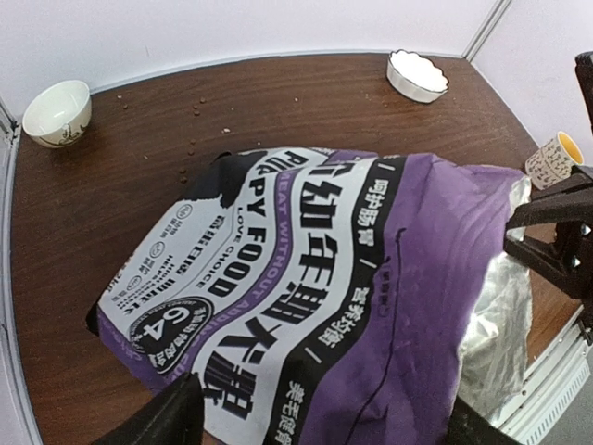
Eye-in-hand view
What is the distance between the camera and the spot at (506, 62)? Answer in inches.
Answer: 26.8 in
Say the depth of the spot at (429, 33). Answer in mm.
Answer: 655 mm
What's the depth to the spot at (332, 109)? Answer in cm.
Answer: 50.9 cm
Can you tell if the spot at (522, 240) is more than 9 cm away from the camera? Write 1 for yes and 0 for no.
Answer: 1
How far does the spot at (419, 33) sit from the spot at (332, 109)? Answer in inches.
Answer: 15.9 in
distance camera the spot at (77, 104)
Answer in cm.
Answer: 36.8 cm
